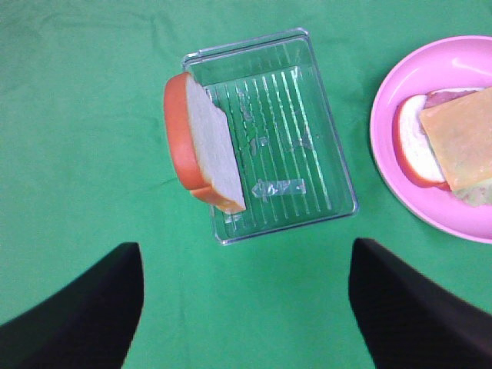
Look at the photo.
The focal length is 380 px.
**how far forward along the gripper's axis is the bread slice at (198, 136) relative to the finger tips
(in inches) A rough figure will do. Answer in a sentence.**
Measured along the approach axis, the fingertips are short of the bread slice at (198, 136) by 7 inches.

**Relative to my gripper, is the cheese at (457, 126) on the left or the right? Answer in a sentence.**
Relative to my fingers, the cheese at (457, 126) is on my right.

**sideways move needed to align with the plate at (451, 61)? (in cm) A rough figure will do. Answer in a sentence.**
The arm's lateral step to align the jaws with the plate at (451, 61) is 22 centimetres right.

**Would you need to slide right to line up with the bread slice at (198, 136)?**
Nope

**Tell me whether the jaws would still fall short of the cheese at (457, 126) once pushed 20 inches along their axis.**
Nope

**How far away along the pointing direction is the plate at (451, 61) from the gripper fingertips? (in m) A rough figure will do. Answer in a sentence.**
Depth-wise, along the approach, the plate at (451, 61) lies in front of the fingers by 0.31 metres.

